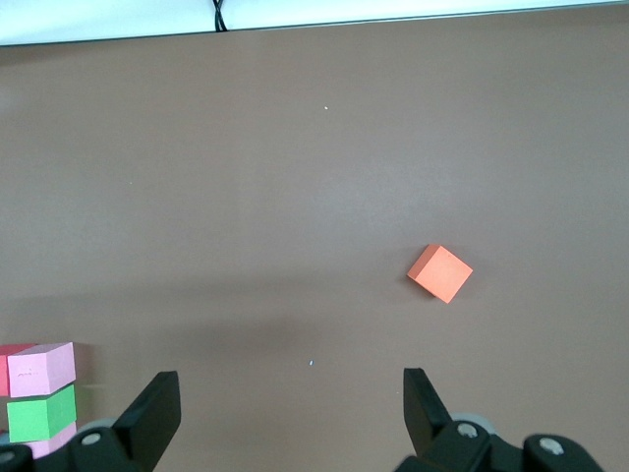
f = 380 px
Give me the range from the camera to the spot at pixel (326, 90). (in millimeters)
About 603 millimeters from the camera.
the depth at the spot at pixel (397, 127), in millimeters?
That's 600 millimeters.
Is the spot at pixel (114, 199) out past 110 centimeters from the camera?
No.
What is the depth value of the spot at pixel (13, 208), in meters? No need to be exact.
It's 0.62 meters away.
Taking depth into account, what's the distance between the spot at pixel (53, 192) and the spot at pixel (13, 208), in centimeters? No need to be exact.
About 7 centimeters, straight-line.
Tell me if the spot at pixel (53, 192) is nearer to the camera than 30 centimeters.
No.
